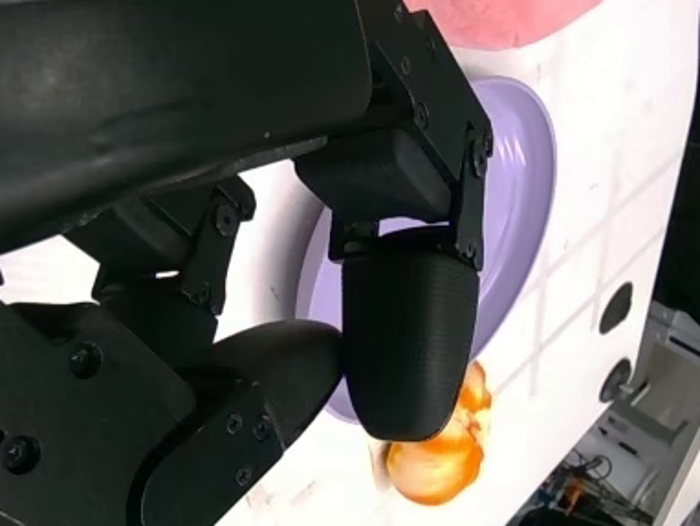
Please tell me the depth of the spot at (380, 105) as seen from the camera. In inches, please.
5.0 inches

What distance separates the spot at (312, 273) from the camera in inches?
12.9 inches

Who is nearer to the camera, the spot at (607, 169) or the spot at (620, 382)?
the spot at (607, 169)

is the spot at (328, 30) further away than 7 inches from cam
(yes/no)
no

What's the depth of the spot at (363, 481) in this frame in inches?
19.4 inches

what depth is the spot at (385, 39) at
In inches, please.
4.6 inches

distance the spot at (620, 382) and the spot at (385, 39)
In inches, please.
31.5 inches

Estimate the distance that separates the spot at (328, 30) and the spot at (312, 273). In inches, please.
9.4 inches

